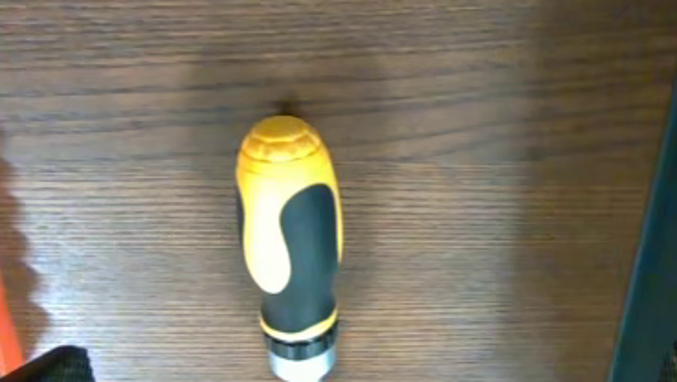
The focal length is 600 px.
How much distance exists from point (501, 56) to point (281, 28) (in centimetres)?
6.6

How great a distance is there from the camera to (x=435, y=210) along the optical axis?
19.5 cm

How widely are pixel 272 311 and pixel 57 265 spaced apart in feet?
0.257

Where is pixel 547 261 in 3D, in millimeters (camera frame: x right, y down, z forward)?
(72, 24, 202)

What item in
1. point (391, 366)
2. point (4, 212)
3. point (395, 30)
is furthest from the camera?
point (391, 366)

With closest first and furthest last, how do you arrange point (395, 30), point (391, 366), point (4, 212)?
point (395, 30), point (4, 212), point (391, 366)

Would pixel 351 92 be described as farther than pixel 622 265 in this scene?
No

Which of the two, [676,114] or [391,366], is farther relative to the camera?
[391,366]

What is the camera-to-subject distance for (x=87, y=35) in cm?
17.6

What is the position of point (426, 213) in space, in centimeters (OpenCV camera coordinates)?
(2.9, 0.7, 19.6)

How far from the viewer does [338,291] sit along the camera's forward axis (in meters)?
0.208

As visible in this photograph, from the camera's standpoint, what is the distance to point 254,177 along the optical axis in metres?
0.160

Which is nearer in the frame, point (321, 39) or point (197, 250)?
point (321, 39)

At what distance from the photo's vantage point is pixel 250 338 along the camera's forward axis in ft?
0.707

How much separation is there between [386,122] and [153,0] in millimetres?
76

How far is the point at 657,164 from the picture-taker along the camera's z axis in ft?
0.613

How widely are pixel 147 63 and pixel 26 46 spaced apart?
35 mm

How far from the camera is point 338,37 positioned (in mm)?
175

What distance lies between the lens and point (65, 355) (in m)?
0.092

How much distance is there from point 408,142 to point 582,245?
71 millimetres

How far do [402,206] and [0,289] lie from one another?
0.449 ft

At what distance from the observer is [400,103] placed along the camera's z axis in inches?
7.17

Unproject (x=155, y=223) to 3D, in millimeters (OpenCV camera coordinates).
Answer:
(-59, 10, 198)
